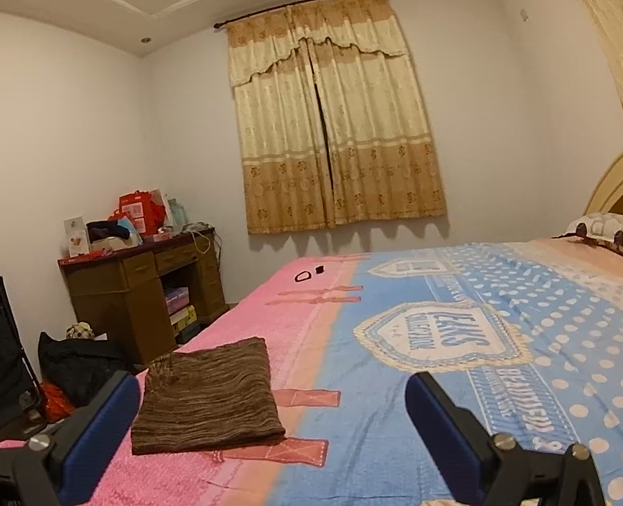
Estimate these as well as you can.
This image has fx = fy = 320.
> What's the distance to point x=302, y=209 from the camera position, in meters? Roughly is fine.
Roughly 2.33 m.
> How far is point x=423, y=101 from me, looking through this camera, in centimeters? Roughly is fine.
It's roughly 205 cm from the lens.
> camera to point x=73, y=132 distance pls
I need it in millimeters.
About 1665 mm from the camera.
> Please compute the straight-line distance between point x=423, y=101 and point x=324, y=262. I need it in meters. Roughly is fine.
I'd say 1.53 m.
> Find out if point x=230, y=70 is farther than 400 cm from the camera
No.
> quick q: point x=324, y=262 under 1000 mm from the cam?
No.
